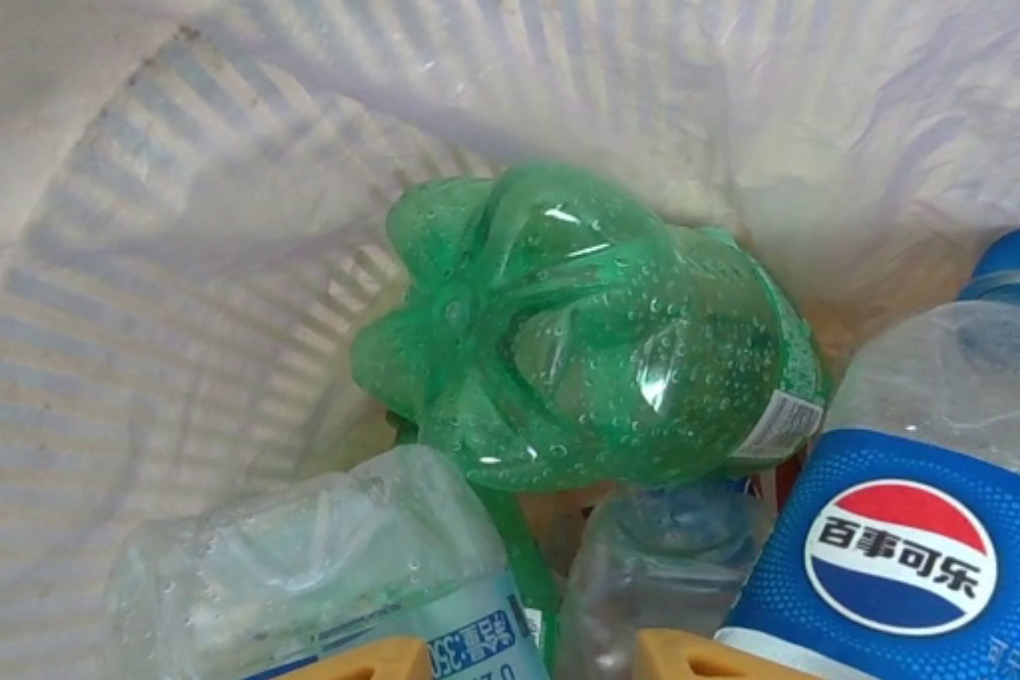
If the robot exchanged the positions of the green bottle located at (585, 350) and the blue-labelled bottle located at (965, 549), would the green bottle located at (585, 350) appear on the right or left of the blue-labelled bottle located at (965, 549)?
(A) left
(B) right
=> B
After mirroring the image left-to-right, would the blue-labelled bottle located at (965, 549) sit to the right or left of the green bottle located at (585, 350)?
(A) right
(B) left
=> B
